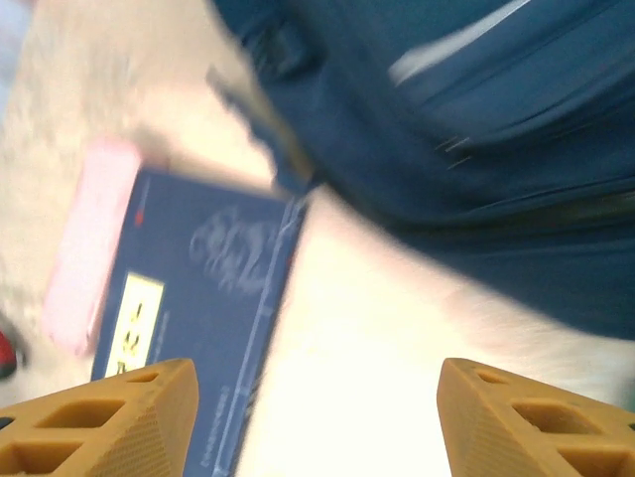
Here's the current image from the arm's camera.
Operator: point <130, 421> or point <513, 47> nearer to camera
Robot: point <130, 421>
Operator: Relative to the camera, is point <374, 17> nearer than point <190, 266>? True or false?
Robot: true
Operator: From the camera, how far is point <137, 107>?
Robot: approx. 34.0 cm
